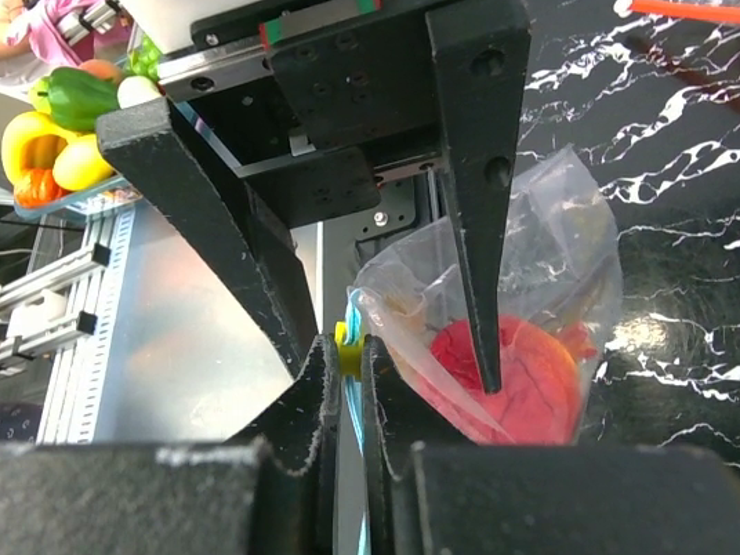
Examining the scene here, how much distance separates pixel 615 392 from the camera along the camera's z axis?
0.379m

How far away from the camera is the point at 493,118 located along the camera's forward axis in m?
0.132

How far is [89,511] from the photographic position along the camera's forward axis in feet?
0.102

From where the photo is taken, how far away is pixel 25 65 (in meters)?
1.294

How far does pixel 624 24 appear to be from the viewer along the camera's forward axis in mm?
484

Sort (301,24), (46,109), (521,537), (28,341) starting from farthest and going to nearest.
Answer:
(28,341), (46,109), (301,24), (521,537)

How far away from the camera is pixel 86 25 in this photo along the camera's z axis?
3.889ft

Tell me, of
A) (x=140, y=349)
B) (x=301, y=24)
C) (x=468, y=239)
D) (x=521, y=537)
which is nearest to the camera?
(x=521, y=537)

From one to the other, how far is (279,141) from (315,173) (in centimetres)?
1.5

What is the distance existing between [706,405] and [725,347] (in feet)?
0.133

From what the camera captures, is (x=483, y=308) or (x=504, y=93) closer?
(x=504, y=93)

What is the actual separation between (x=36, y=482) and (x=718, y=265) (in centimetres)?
43.1

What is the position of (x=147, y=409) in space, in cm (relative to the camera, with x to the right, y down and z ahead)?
(-25.9, 15.3, 62.0)

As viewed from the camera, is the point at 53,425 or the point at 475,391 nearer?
the point at 475,391

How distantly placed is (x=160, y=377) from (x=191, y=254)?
15.8 centimetres

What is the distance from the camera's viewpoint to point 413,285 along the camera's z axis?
21.5 centimetres

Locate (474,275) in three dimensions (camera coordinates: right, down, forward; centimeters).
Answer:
(3.1, -0.1, 16.0)

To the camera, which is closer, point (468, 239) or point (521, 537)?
point (521, 537)

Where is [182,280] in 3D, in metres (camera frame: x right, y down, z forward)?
(-0.236, 0.004, 0.675)

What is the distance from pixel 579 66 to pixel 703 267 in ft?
0.723

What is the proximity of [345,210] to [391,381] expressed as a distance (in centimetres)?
11.0

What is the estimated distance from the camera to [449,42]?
0.379ft

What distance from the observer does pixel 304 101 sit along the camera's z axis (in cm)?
14.3
